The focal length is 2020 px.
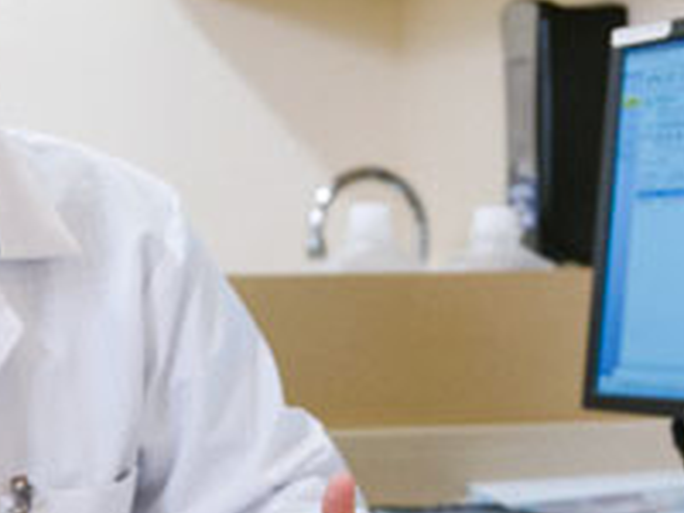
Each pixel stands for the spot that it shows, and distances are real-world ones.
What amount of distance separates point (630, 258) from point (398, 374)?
1.43 ft

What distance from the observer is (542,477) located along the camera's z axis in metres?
2.22

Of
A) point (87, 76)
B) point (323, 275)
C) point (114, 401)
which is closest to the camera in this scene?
point (114, 401)

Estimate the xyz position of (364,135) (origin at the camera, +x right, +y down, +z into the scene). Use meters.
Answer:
(0.03, -0.19, 3.14)

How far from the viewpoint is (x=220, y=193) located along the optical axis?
3.06 meters

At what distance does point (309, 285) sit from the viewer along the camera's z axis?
218 cm

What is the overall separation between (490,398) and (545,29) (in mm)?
420

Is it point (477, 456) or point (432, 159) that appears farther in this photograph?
point (432, 159)

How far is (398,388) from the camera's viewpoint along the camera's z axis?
222 centimetres

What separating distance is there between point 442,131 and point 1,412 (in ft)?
4.86

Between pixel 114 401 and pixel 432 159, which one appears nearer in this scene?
pixel 114 401

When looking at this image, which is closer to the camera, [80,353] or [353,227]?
[80,353]

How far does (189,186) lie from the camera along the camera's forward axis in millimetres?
3039

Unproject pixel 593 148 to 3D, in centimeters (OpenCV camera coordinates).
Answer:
(29, -12, 229)

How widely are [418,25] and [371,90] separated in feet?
0.43

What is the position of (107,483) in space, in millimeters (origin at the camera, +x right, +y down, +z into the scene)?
(-191, 185, 1648)

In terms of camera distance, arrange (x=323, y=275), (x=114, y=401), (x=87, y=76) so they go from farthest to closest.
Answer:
(x=87, y=76)
(x=323, y=275)
(x=114, y=401)

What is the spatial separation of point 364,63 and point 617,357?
1.36 metres

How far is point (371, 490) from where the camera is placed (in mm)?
2162

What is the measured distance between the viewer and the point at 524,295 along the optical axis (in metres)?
2.27

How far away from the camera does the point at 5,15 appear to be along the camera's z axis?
9.62 feet

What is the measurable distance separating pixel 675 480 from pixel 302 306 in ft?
1.43

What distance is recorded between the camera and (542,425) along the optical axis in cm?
226
